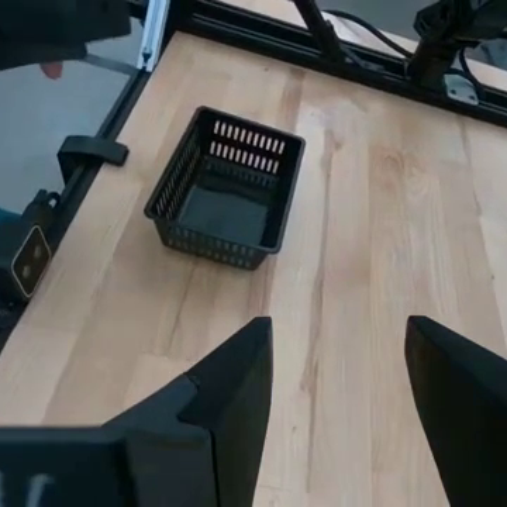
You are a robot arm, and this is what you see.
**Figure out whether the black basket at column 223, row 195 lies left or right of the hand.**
left

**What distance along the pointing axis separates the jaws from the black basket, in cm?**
35.6 cm

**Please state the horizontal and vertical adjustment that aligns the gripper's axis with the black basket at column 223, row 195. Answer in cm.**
8.6 cm left and 4.9 cm down

